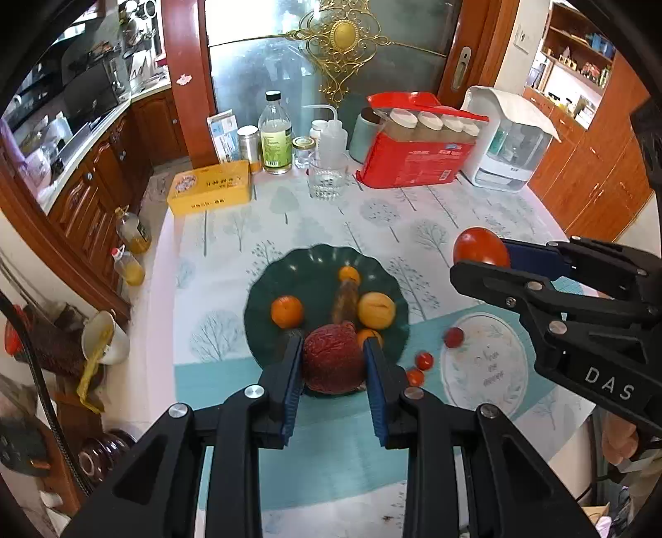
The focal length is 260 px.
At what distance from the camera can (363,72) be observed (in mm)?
470

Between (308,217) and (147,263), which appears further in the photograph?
(147,263)

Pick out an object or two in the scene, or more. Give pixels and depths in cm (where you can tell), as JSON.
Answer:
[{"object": "dark green plate", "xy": [319, 261], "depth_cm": 41.5}, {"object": "white appliance", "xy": [509, 141], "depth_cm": 47.8}, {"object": "drinking glass", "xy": [327, 176]}, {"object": "glass bottle", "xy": [275, 137]}, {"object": "pale yellow fruit", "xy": [377, 311], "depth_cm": 33.8}, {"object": "yellow tin", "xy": [211, 188], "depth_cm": 45.2}]

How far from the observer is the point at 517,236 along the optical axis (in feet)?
1.734

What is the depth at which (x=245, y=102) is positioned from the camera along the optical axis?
47.3cm

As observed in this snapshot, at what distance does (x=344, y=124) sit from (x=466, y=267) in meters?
0.630

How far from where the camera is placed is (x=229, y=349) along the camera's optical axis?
34.6cm

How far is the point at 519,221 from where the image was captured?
1.849ft

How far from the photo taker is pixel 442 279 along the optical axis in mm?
439

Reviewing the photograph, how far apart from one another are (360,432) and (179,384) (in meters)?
0.270

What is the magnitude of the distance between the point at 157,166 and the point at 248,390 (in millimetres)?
2285

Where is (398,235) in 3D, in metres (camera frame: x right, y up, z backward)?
(0.136, 0.089, -0.483)

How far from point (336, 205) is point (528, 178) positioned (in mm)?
625

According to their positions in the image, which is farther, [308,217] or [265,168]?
[265,168]

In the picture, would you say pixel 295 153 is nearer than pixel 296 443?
No

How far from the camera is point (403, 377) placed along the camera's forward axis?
0.087m

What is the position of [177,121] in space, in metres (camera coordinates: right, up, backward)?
(-1.134, 1.188, -1.372)

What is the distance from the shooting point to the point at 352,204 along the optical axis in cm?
51.8
